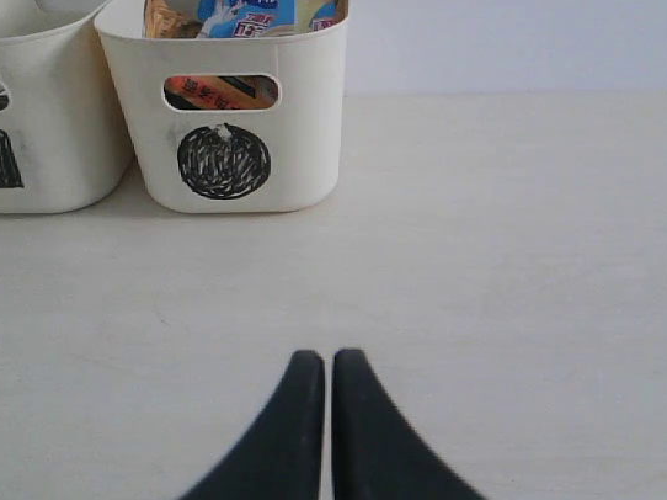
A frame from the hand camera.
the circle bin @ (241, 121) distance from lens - 41.7cm
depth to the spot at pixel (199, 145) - 43.0cm
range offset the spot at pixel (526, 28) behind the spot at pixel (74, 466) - 30.4cm
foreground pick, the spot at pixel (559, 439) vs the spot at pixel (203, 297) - the spot at pixel (559, 439)
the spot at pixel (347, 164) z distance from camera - 53.6cm
